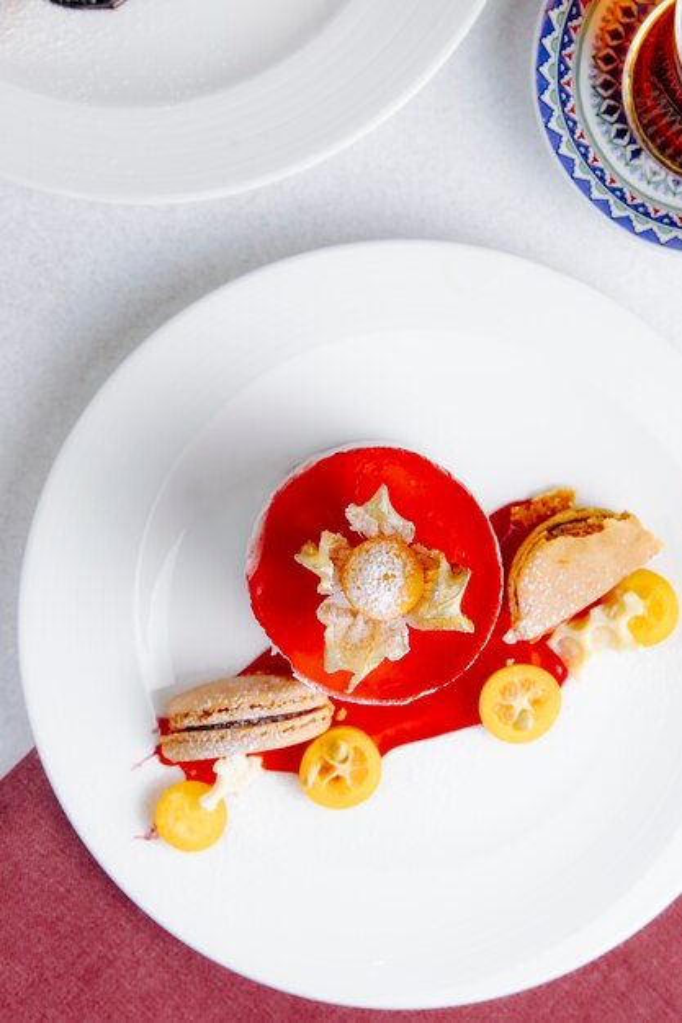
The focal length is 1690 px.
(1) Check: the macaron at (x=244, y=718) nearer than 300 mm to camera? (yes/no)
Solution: No
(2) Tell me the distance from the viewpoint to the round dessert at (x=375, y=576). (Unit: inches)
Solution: The round dessert at (x=375, y=576) sits about 16.8 in away.
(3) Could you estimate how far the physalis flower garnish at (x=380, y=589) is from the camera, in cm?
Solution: About 42.8 cm.
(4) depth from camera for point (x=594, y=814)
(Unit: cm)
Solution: Depth: 50.0 cm.
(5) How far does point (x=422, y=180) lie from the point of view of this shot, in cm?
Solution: 48.4 cm.
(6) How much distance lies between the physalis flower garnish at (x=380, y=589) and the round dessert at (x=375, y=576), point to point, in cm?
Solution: It's about 0.4 cm.
